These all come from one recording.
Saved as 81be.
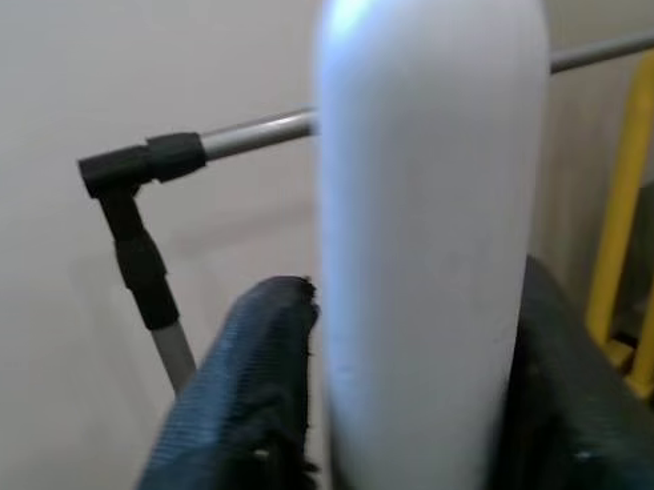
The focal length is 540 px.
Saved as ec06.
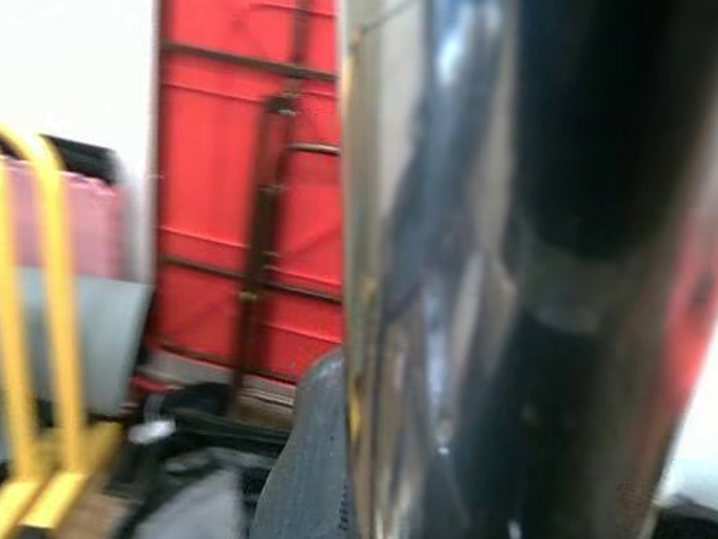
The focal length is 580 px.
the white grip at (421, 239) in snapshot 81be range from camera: 0.059m
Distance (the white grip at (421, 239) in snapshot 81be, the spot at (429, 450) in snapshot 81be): 0.027m
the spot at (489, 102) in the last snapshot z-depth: 0.065m
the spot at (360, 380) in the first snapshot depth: 0.067m
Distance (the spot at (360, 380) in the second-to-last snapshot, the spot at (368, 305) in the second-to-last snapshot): 0.010m
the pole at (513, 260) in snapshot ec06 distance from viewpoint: 0.069m
